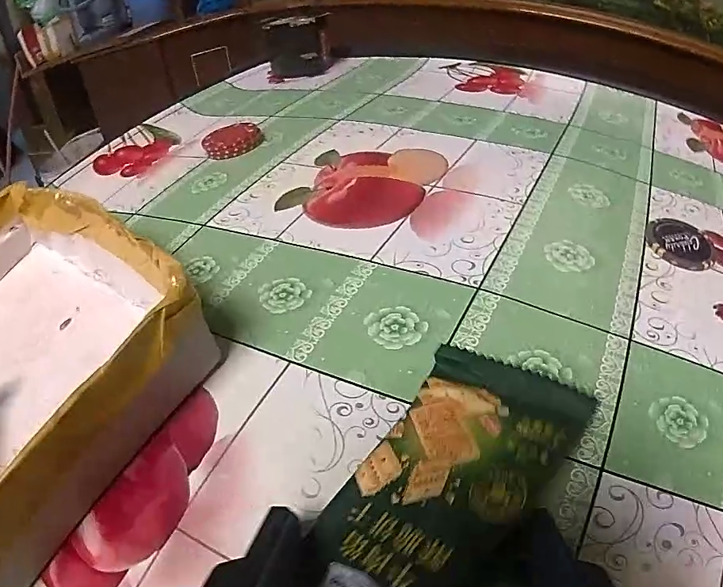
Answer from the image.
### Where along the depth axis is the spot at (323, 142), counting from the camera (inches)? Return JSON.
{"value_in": 11.8}

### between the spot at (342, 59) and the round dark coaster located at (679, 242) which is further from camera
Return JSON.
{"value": "spot at (342, 59)"}

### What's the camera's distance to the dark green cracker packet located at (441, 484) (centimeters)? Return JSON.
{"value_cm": 10.3}

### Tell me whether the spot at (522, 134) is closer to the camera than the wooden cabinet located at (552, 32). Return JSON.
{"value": true}

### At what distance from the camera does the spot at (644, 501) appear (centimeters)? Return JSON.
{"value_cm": 11.4}

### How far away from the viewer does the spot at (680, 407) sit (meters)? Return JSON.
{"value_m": 0.136}

